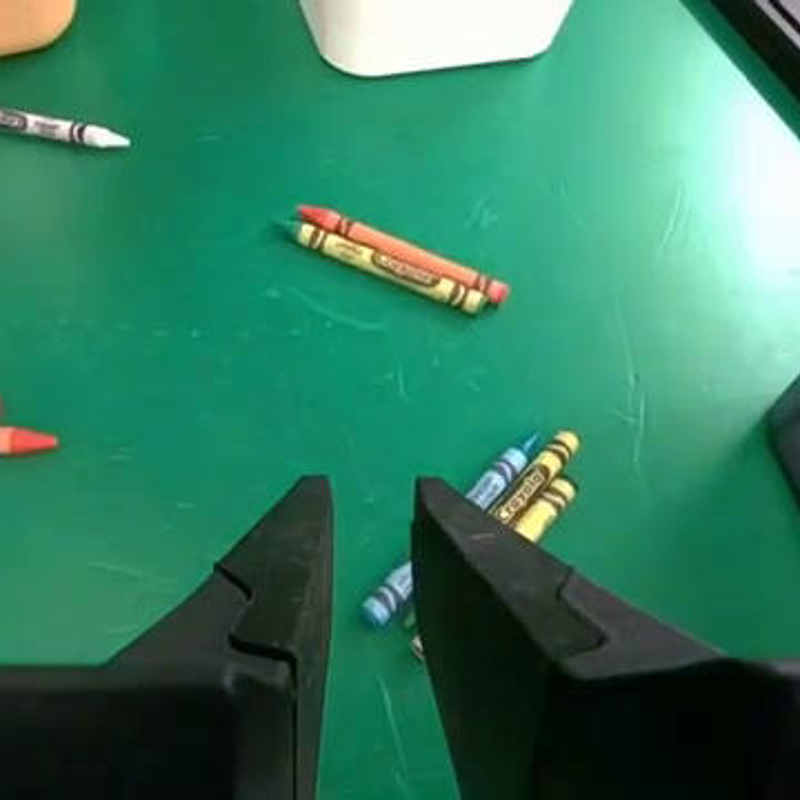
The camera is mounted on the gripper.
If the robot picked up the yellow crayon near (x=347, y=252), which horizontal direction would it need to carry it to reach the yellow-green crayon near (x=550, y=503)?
Right.

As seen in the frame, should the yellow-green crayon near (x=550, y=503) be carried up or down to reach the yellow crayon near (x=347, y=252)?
Up.

